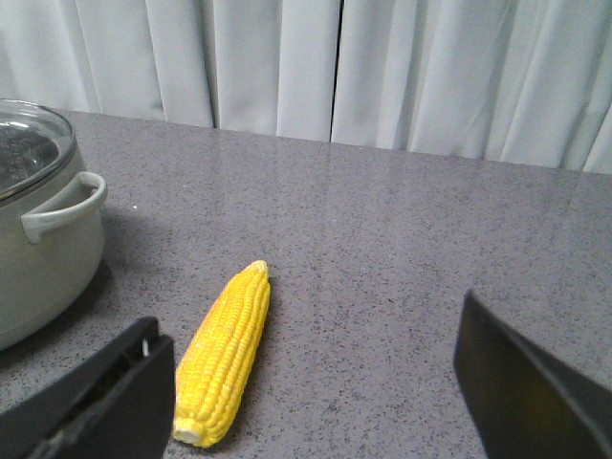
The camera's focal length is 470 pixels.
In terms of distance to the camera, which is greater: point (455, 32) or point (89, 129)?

point (89, 129)

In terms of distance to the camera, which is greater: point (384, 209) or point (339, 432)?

point (384, 209)

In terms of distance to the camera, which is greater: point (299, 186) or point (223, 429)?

point (299, 186)

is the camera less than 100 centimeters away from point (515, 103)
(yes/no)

yes

